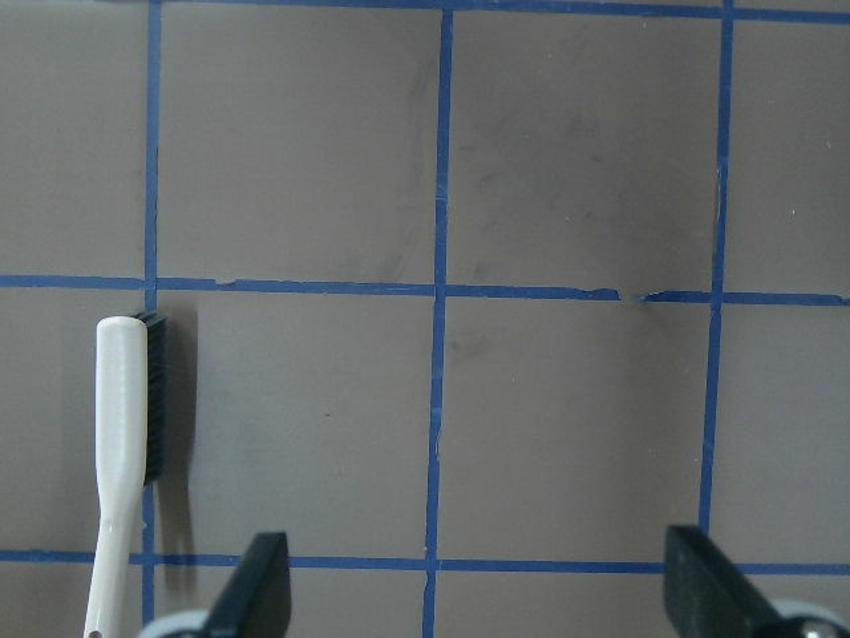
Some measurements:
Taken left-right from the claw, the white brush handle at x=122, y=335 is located 24.4 centimetres to the left.
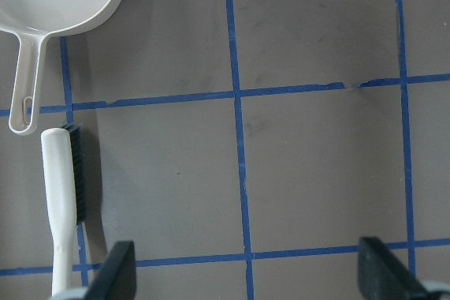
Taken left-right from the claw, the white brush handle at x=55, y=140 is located 22.5 centimetres to the left.
